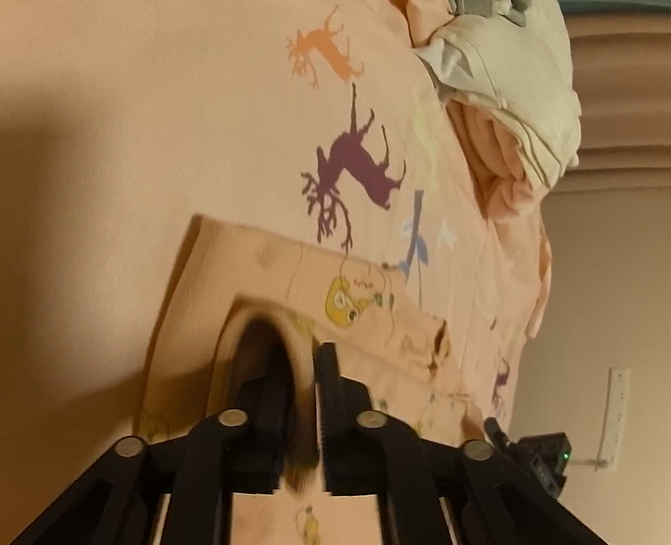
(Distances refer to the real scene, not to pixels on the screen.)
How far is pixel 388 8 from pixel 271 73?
0.684 feet

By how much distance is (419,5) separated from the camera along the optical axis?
27.1cm

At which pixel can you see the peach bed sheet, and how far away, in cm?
(91, 50), 7.2 cm

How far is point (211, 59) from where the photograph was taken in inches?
4.50

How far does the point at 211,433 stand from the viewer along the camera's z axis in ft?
0.23

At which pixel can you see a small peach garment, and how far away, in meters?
[252, 268], 0.132 meters

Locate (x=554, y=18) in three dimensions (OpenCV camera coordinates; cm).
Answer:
(47.5, -52.6, 46.5)

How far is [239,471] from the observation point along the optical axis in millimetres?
66

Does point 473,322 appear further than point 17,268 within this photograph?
Yes

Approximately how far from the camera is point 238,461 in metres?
0.07

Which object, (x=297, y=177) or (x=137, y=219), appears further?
(x=297, y=177)

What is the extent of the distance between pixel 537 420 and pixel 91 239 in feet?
4.83

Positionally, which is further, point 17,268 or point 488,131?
point 488,131

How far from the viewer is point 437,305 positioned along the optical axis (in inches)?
12.34

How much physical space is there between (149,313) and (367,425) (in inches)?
2.91

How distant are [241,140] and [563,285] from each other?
154.0 centimetres

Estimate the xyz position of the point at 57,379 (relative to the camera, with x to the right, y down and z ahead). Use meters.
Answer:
(-0.078, 0.031, 0.070)

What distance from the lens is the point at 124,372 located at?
0.09 metres

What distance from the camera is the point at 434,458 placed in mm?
73
